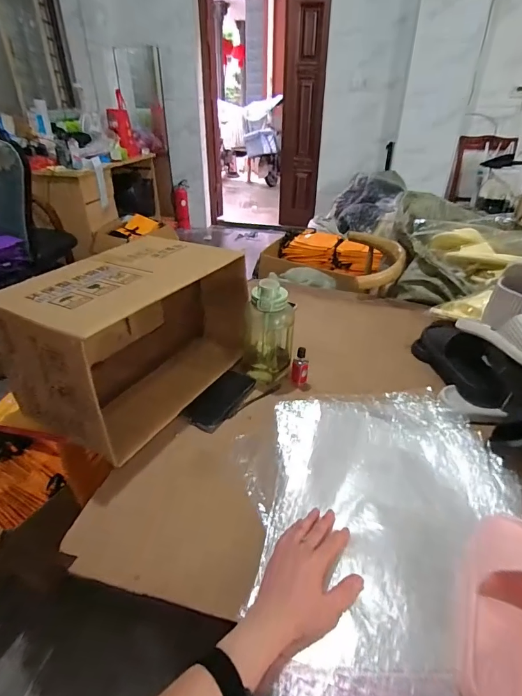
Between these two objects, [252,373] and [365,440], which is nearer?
[365,440]

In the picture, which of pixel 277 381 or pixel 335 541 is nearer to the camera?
pixel 335 541

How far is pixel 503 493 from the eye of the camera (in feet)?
1.910

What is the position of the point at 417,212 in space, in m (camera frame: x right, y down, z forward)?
(0.631, -0.548, 1.502)

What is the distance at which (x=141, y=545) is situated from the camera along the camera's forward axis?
0.664 metres

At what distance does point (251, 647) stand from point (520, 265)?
74.9cm

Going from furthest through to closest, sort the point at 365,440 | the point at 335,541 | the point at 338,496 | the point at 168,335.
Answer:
the point at 168,335 > the point at 365,440 > the point at 338,496 > the point at 335,541

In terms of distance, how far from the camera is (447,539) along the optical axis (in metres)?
0.537

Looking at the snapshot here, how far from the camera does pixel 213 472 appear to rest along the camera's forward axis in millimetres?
745

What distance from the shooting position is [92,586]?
110.2 cm

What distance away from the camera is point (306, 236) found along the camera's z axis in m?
2.701

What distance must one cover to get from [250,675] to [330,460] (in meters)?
0.301

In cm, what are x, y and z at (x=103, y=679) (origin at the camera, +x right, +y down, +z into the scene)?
(-42.0, 88.0, 106.2)

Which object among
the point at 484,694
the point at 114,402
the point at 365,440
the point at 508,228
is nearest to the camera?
the point at 484,694

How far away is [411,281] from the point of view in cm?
123.8

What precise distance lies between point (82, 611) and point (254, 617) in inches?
35.52

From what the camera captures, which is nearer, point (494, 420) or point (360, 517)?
point (360, 517)

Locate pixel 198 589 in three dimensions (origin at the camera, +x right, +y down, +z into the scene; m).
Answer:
(-0.113, 0.441, 0.718)

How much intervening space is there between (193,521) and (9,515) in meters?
0.647

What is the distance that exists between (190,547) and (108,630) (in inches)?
25.04

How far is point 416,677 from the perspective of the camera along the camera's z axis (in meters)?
0.419

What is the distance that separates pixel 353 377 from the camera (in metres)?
0.827

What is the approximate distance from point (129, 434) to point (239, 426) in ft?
0.795
